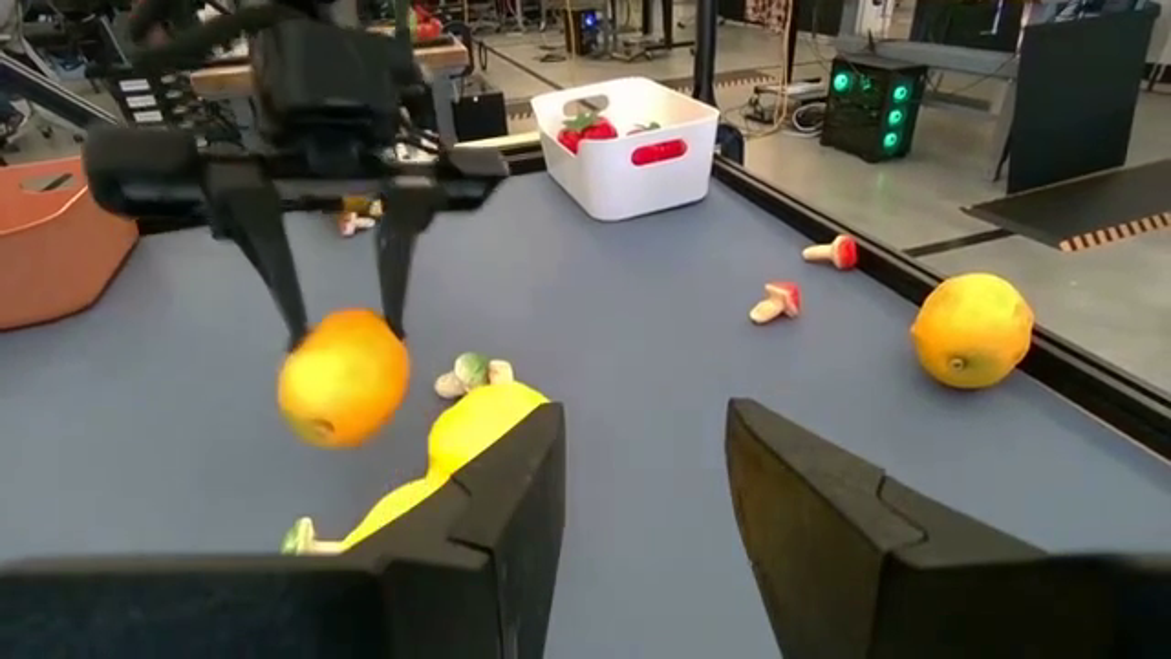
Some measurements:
Q: A robot computes the horizontal offset from the yellow lemon at (974, 323) to the orange fruit at (343, 376) in image pixels, with x increasing rightward. Is that offset positive or negative?
A: negative
Q: Which side of the yellow lemon at (974, 323), right or left from the camera's view, is farther from the orange fruit at (343, 376) for a hand to reach in?
A: right
